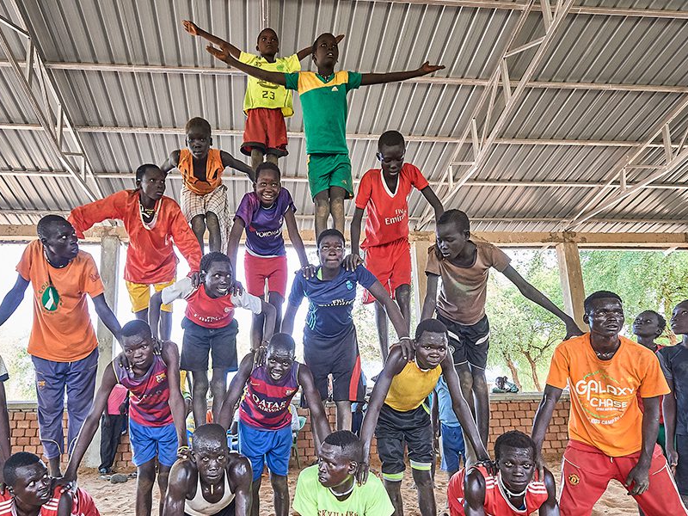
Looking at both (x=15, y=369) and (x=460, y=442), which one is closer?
(x=460, y=442)

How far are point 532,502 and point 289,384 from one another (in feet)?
5.94

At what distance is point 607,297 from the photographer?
13.3 feet

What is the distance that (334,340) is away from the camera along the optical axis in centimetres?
452

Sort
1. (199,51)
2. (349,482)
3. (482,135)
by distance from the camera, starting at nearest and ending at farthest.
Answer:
1. (349,482)
2. (199,51)
3. (482,135)

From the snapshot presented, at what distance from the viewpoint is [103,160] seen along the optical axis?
34.1 feet

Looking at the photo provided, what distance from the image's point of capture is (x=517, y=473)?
3711 millimetres

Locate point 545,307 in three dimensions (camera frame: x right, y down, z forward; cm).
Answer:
(173, 43, 498)

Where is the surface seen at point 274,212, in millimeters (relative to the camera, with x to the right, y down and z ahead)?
(-629, -408, 5146)

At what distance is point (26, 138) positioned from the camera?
9595 mm

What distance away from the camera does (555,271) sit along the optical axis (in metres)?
23.1

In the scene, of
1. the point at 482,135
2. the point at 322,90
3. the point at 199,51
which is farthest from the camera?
the point at 482,135

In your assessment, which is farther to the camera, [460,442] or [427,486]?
[460,442]

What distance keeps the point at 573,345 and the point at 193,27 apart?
4402mm

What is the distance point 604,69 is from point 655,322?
17.0 ft

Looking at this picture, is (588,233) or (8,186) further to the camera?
(588,233)

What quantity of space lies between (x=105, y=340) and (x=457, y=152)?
7717 millimetres

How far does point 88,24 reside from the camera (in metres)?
7.55

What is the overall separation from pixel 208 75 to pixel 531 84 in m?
5.03

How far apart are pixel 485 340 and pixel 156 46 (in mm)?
6124

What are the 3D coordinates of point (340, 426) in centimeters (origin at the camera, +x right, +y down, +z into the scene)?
(-3, 128, 431)

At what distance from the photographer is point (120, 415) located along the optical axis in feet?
29.9

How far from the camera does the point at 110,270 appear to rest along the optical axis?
11.6 metres
